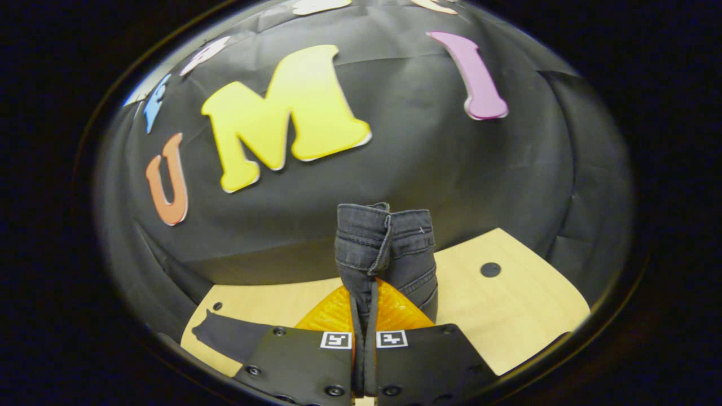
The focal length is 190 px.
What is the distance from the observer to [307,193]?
0.507m

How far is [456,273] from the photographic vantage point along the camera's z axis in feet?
1.464

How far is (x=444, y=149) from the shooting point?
0.494 metres

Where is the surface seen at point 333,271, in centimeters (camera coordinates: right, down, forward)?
(-10.6, 26.7, 62.6)

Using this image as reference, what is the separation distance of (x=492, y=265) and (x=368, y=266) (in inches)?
19.60

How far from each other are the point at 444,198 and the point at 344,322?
53.6 centimetres

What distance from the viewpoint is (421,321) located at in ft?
0.254

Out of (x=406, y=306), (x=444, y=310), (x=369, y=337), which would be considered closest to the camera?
(x=369, y=337)

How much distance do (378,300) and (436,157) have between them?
1.664ft

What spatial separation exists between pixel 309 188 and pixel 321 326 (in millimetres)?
465

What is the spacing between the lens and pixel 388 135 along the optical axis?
47.0 centimetres

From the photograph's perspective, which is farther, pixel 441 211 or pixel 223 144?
pixel 441 211

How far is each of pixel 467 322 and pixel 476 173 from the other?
1.705 ft

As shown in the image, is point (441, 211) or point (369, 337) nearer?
point (369, 337)

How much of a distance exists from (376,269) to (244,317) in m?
0.655

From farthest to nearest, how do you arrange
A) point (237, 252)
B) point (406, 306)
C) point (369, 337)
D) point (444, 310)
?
1. point (237, 252)
2. point (444, 310)
3. point (406, 306)
4. point (369, 337)

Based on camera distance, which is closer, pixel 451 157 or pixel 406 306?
pixel 406 306

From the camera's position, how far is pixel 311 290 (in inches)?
22.34

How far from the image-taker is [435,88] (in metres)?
0.451

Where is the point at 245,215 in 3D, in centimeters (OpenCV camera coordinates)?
(-34.5, 2.6, 46.2)

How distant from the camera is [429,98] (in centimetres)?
45.6

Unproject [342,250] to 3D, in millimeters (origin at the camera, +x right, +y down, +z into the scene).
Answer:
(-13, 34, 124)

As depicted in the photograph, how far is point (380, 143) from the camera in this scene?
0.475m
